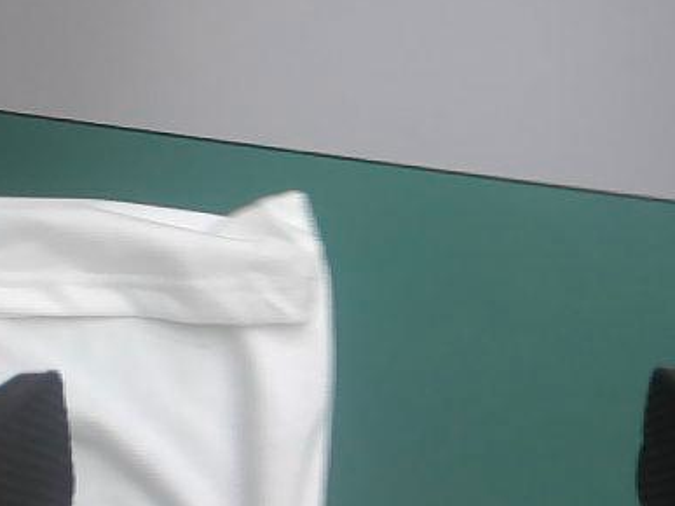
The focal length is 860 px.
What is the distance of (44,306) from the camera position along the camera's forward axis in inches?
15.56

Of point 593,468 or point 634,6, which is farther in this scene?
point 634,6

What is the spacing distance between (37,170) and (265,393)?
0.170m

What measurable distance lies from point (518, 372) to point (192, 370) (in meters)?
0.168

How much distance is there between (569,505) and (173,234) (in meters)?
0.230

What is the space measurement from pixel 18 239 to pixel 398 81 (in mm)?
241

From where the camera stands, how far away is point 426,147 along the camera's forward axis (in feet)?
1.644

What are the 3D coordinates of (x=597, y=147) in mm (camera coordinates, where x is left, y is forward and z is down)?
(-159, 526, -65)

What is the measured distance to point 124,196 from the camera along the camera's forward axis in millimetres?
446

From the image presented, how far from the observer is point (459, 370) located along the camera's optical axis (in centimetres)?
44.2

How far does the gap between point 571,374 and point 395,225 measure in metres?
0.121

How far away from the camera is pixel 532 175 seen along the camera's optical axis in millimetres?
506

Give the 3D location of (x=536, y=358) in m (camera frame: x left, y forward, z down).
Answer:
(-0.104, 0.454, 0.055)

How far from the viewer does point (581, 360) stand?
459 mm

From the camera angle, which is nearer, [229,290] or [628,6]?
[229,290]

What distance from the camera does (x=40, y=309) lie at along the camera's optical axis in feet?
1.292

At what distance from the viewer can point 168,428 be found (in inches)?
14.99

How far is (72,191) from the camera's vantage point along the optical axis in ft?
1.452

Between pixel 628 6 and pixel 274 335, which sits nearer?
pixel 274 335

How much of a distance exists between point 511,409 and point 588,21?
0.286 meters

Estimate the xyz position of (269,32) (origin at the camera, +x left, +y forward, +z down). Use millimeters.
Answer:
(42, 519, -135)
